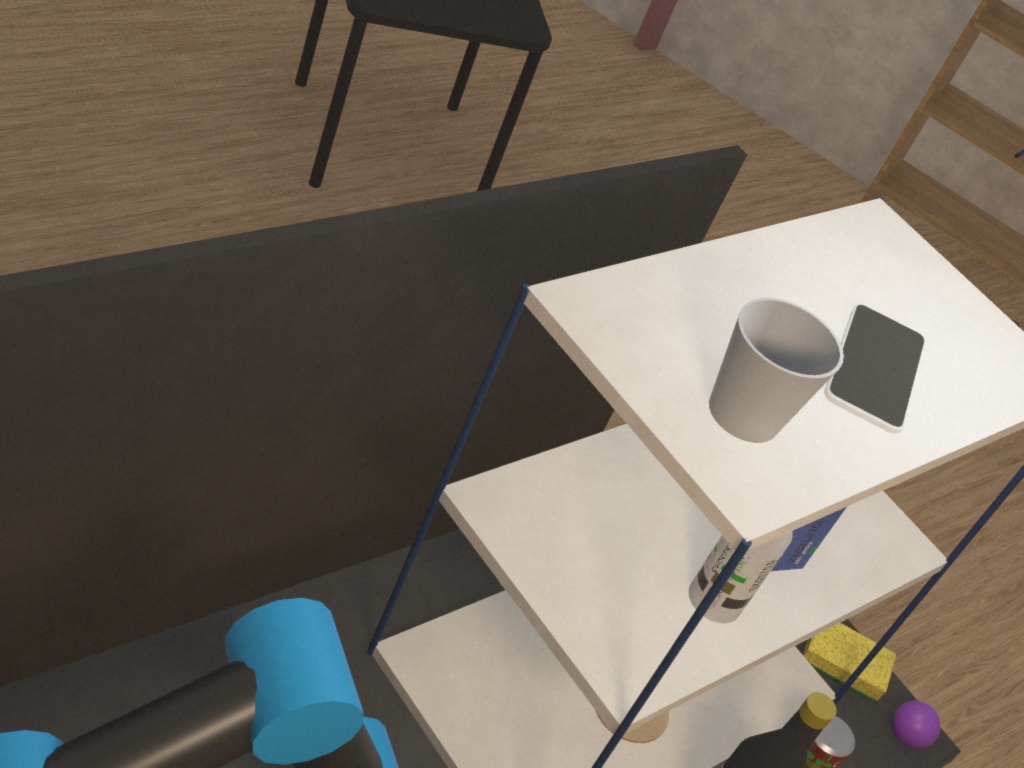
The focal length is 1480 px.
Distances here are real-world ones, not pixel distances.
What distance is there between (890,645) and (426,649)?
1.43m

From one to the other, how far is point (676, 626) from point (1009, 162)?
2.26m

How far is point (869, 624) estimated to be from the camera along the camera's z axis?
2.83 metres

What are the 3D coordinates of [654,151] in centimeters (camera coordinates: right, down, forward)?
(36.6, -59.7, 379.0)

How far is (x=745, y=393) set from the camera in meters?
1.19

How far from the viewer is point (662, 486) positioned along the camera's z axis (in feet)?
5.10

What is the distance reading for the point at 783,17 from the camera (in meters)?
3.92

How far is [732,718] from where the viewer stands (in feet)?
5.63

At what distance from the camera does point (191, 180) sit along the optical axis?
312.9 centimetres

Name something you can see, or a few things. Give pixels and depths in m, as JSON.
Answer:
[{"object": "cup", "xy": [763, 386], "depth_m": 1.173}, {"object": "phone", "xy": [877, 369], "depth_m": 1.340}]

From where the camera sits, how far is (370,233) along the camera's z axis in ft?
5.12

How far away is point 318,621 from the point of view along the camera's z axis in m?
1.18

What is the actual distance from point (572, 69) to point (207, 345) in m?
2.59

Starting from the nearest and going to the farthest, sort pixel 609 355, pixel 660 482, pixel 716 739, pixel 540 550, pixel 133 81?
pixel 609 355, pixel 540 550, pixel 660 482, pixel 716 739, pixel 133 81

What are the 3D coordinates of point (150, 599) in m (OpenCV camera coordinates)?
(-0.451, 0.269, 1.841)

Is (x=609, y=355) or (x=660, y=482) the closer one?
(x=609, y=355)

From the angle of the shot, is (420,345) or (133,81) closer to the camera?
(420,345)

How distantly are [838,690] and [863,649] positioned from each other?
82 millimetres
